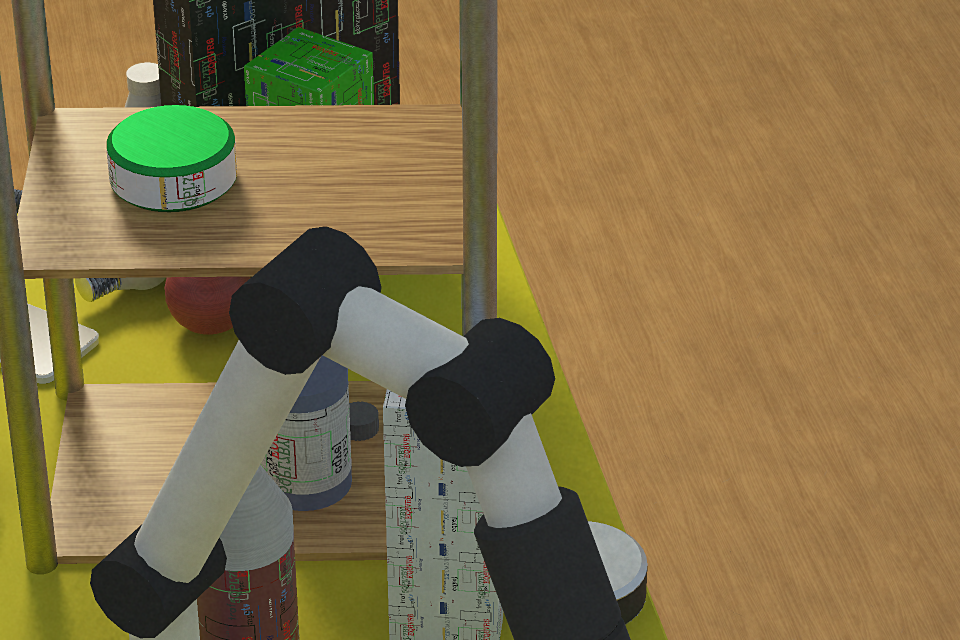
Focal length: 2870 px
**What depth does the camera see the can at (171,158) at? [meters]**
1.87 meters.

**Kindly provide the distance between the point at (102,144) and the point at (640,529). [meters]**
1.23 meters.

**Which one is more in the foreground, the point at (490,10) or the point at (50,348)?**
The point at (490,10).

**How much distance separates the camera from the point at (250,98)? [meters]**
2.14 meters.

